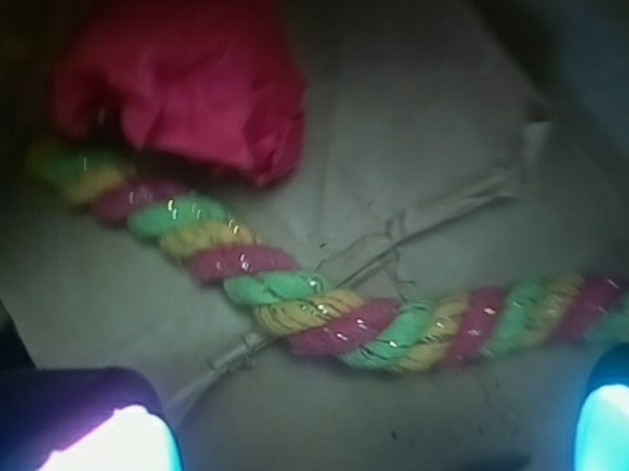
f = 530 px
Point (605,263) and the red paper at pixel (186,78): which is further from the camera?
Point (605,263)
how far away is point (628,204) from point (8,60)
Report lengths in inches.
6.9 inches
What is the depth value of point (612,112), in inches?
5.5 inches
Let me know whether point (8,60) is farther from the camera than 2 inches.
Yes
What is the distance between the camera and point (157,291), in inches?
5.9 inches
